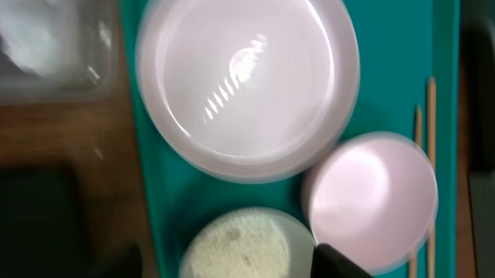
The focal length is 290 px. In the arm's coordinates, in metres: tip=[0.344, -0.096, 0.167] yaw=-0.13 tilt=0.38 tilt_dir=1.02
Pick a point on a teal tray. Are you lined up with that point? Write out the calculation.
Teal tray: pixel (406, 21)
Going straight down, the gripper lands at: (195, 168)
Gap right in the picture ≈ 0.201 m
Gap up in the picture ≈ 0.141 m
Picture right, in the arm's axes = (cos(yaw), sin(yaw)) = (cos(-0.13), sin(-0.13)) = (0.992, -0.130)
Picture up, in the arm's axes = (-sin(yaw), cos(yaw)) = (0.130, 0.992)
Move = gap right * picture right + gap up * picture up = 0.201 * (0.992, -0.130) + 0.141 * (0.130, 0.992) = (0.218, 0.114) m
Target = tip + move = (0.344, -0.096) + (0.218, 0.114) = (0.562, 0.018) m
Distance to move = sqrt(0.218^2 + 0.114^2) = 0.246 m
Lined up (within 0.02 m)? 0.246 >= 0.02, so no
